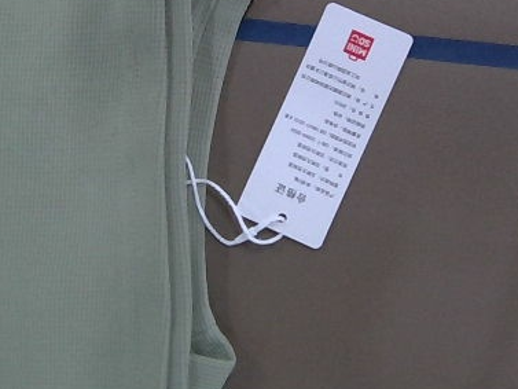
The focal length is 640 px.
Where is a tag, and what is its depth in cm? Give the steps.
Position in the image: (355, 57)
Opposite edges: (276, 231), (371, 20)
Size in pixels = sqrt((371 - 276)^2 + (231 - 20)^2) = 231 px
True size ≈ 9.9 cm
Depth = focal length * true size / size in pixels = 640 * 9.9 / 231 = 27.4 cm
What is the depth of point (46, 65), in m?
0.278
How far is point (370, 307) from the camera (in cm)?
27.0
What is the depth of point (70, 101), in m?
0.277
